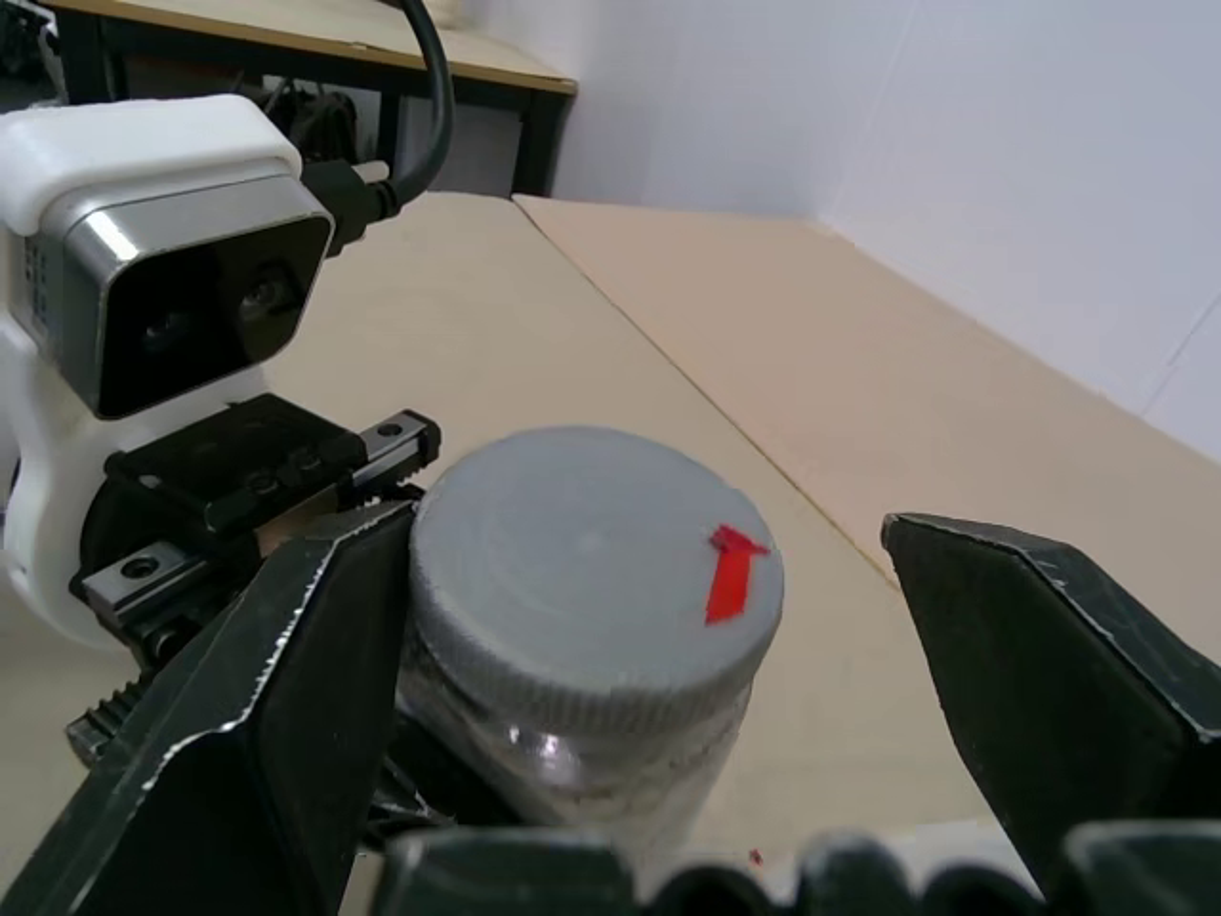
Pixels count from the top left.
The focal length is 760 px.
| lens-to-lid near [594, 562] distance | 0.088 metres |
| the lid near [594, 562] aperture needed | 0.046 metres |
